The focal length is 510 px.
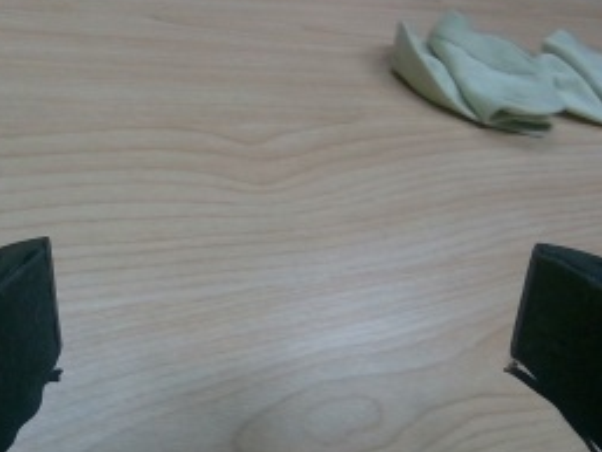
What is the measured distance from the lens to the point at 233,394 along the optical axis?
13.5 cm

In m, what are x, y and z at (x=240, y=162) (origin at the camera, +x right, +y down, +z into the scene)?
(-0.025, -0.026, 0.204)

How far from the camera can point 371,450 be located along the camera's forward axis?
0.136m

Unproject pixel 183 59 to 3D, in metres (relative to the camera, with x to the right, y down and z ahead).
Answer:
(-0.058, -0.082, 0.248)

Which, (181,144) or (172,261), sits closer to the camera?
(172,261)

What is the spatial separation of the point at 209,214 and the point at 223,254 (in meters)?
0.019

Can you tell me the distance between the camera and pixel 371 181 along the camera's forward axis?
0.221 metres

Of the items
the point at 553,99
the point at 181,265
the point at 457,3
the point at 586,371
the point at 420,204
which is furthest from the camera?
the point at 457,3

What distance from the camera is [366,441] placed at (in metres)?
0.137

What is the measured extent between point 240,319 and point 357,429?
0.045 meters

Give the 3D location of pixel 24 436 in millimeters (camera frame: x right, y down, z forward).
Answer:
(-65, 50, 111)

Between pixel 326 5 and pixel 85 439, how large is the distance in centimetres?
31.1

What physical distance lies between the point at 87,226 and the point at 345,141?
124mm

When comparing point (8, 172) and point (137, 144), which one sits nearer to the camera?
point (8, 172)

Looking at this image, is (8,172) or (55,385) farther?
(8,172)

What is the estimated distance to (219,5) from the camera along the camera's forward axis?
0.303 metres

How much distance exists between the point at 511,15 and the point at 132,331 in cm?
41.2

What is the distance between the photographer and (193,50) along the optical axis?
25.8cm

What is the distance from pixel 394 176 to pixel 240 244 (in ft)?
0.284

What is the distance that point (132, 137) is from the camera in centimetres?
19.7

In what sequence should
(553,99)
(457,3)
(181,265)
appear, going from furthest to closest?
(457,3) > (553,99) > (181,265)

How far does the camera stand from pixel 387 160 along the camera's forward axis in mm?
236

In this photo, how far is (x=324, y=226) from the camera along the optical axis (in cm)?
19.3
